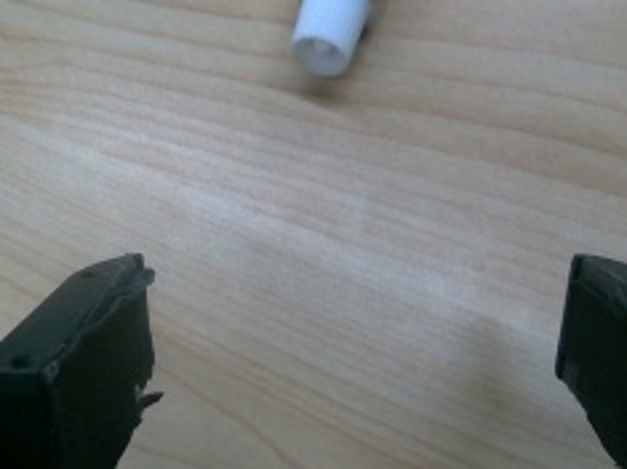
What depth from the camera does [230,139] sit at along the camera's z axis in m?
0.134

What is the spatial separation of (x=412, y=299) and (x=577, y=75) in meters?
0.068

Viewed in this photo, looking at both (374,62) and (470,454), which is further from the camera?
(374,62)

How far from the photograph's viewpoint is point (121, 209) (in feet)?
0.424

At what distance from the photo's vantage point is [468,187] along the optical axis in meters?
0.130

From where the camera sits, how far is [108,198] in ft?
0.427

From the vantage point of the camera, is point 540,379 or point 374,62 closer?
point 540,379

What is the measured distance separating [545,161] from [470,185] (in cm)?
1.8

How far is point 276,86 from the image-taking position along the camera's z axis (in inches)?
5.45

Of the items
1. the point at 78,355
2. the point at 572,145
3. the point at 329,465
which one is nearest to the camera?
the point at 78,355

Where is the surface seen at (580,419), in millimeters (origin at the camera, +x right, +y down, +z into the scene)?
(54, 37, 115)

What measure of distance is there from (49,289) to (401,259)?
7.6 centimetres

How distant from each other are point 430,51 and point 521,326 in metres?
0.068

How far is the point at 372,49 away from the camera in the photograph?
14.1cm

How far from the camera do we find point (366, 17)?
132 millimetres

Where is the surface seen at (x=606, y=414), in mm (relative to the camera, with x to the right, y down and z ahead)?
(43, 26, 83)

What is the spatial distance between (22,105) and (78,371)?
0.093 meters

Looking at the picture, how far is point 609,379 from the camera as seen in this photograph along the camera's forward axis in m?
0.082

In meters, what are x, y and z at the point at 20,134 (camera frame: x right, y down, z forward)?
(-0.068, -0.023, 0.135)

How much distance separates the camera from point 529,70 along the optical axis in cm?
13.9

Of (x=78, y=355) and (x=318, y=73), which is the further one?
(x=318, y=73)

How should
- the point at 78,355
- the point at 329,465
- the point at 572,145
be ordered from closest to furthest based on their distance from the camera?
the point at 78,355
the point at 329,465
the point at 572,145

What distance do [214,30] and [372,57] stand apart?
0.039 m
